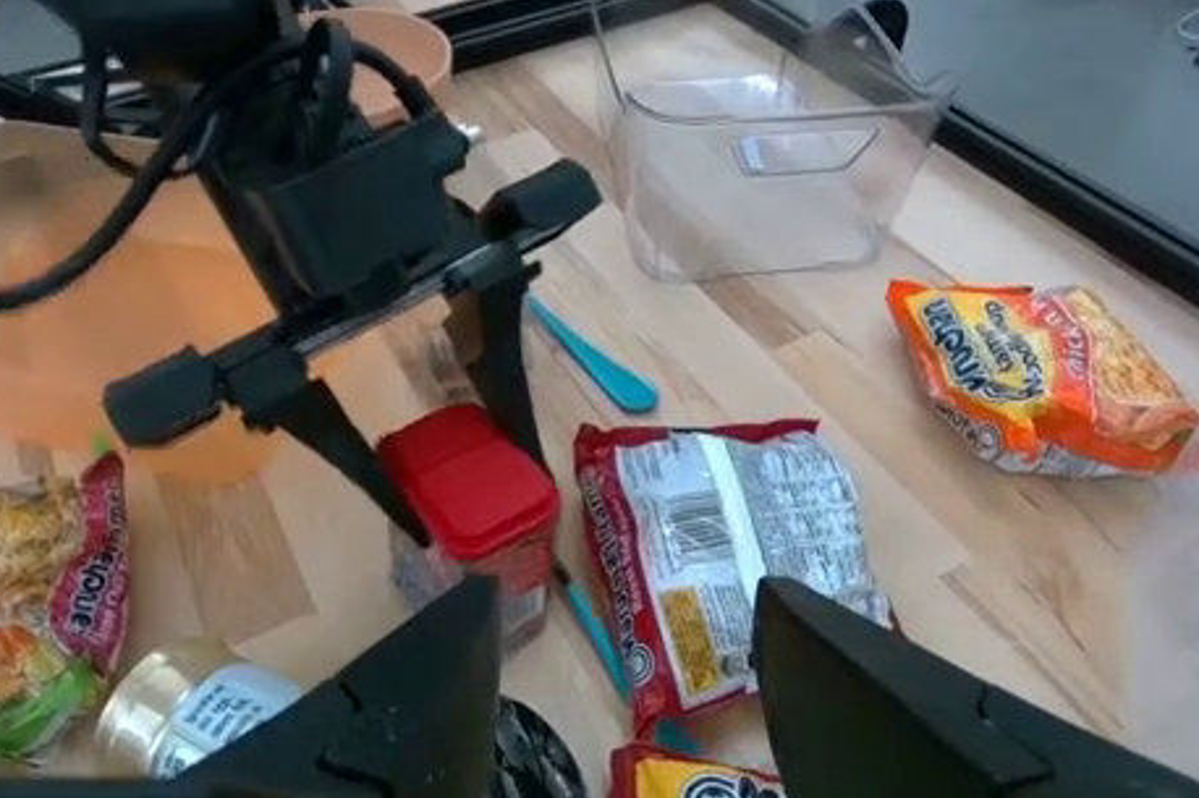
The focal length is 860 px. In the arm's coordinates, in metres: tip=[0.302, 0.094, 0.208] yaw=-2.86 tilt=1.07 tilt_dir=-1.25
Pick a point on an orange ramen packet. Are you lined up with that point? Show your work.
Orange ramen packet: pixel (1064, 406)
Where the gripper would land if lowered vertically: below the image
Gap right in the image ≈ 0.201 m
Gap up in the image ≈ 0.202 m
Image right, in the arm's axes = (cos(yaw), sin(yaw)) = (cos(-2.86), sin(-2.86)) = (-0.961, -0.278)
Image up, in the arm's axes = (-sin(yaw), cos(yaw)) = (0.278, -0.961)
Move = gap right * image right + gap up * image up = 0.201 * (-0.961, -0.278) + 0.202 * (0.278, -0.961) = (-0.137, -0.250) m
Goal = tip + move = (0.302, 0.094) + (-0.137, -0.250) = (0.165, -0.156) m
Distance to move = sqrt((-0.137)^2 + (-0.250)^2) = 0.285 m
Lined up (within 0.02 m)? 0.285 >= 0.02, so no
